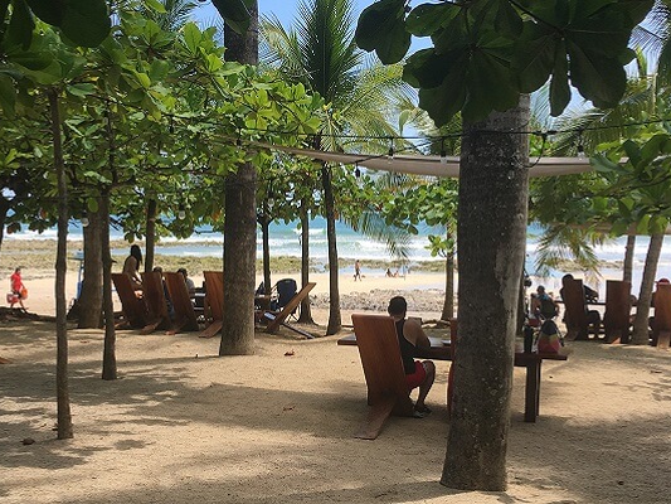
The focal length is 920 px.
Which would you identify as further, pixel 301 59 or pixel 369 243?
pixel 369 243

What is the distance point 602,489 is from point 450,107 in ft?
12.3

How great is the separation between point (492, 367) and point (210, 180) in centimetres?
822

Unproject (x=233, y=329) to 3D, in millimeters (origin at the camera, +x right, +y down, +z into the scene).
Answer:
(-1125, 853, 10054)

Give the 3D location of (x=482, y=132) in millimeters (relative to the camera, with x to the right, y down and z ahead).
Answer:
(735, -595, 4602)

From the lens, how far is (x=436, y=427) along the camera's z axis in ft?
22.2

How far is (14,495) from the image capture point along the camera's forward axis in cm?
444

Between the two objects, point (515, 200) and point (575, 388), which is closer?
point (515, 200)

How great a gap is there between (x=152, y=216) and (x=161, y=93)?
9833mm

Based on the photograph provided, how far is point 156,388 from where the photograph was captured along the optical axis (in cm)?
788

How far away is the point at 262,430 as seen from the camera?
633cm

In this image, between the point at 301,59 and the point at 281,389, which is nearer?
the point at 281,389

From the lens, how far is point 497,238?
460 cm

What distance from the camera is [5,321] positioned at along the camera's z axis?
43.5 feet

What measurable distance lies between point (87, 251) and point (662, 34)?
8.95 meters

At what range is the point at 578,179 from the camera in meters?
9.46

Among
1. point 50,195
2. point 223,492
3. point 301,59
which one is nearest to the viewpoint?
point 223,492

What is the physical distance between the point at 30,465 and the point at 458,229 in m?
2.71

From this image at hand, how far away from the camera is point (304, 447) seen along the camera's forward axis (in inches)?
227

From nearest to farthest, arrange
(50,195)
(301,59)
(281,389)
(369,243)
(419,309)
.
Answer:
(281,389), (50,195), (301,59), (419,309), (369,243)

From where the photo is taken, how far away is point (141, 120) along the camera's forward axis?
21.3 feet

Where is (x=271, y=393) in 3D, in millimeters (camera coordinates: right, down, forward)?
(-547, 1205, 7771)

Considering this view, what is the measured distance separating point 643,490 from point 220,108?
158 inches
